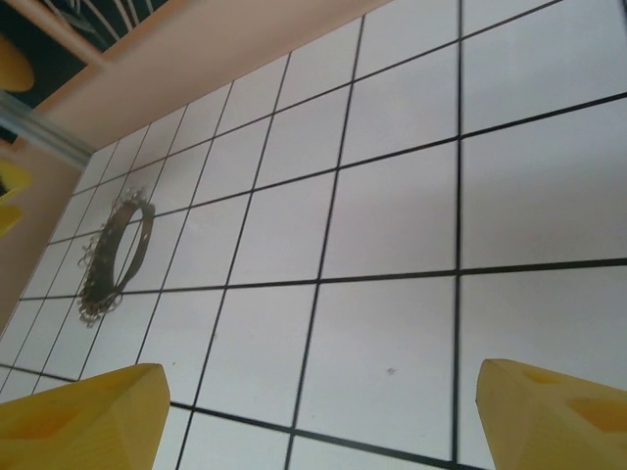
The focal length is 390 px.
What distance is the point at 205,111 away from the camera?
53.1cm

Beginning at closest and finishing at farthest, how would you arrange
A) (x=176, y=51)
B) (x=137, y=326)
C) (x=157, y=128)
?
(x=137, y=326) → (x=176, y=51) → (x=157, y=128)

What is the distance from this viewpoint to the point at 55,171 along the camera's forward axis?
74.9 centimetres

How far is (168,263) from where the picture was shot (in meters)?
0.412

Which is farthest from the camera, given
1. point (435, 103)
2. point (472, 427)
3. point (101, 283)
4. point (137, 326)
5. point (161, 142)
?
point (161, 142)

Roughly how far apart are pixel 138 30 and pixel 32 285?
435mm

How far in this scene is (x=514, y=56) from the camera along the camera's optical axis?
27.0 cm

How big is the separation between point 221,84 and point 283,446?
0.479 metres

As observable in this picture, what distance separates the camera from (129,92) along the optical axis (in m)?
0.611

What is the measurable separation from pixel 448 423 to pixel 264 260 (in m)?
0.188

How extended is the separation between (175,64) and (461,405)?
55.2cm

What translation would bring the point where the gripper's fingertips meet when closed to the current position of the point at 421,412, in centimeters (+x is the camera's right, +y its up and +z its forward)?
(5.5, -5.7, 11.0)

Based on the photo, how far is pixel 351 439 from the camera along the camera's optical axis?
0.218 meters

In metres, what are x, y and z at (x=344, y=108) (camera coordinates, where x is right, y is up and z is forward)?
(0.029, 0.120, 0.355)

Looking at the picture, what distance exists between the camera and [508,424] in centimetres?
7.9

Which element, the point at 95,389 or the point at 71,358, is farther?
the point at 71,358

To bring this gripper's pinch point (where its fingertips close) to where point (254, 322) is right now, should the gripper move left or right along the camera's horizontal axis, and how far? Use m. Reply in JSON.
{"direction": "left", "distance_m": 0.048}

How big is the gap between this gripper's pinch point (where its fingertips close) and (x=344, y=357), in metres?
0.157

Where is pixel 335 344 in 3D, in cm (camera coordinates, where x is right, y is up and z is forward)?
(1.5, -6.8, 25.2)

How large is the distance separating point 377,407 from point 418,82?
248 mm

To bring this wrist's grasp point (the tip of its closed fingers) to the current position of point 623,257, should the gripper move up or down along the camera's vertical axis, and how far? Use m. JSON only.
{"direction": "up", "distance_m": 0.026}

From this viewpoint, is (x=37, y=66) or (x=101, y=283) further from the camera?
(x=37, y=66)

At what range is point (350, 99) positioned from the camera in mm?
356

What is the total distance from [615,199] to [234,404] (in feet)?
0.870

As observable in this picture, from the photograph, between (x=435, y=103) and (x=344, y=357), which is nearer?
(x=344, y=357)

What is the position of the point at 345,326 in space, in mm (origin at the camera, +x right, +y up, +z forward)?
(21, -57, 253)

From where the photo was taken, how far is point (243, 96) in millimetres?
483
